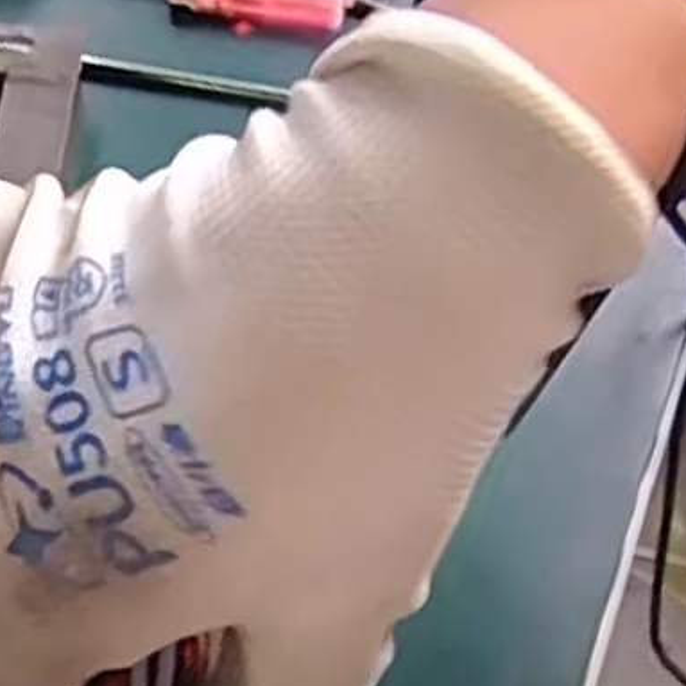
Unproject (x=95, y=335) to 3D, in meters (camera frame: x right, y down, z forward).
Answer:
(-0.038, -0.001, 0.194)

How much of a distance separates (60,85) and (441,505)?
14.58 inches

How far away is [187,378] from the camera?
184 millimetres

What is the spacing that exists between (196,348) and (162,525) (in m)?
0.03

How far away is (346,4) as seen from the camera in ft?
1.93

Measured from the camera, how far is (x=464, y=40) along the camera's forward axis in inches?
7.30

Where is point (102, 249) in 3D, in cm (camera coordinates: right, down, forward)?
(-3.8, -1.5, 20.2)

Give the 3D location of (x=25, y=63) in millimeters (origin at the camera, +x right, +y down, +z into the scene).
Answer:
(-129, -114, 517)

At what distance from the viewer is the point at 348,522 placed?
187 millimetres

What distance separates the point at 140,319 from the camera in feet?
0.63

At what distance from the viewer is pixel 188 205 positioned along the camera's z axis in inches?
7.65

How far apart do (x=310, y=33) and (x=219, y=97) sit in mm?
62

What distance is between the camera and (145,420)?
18.6 centimetres

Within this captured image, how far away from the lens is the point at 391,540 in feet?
0.63

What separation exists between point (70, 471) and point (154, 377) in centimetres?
1.9

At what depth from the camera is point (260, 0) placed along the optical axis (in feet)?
1.92

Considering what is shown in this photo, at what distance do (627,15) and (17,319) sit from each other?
10.3cm
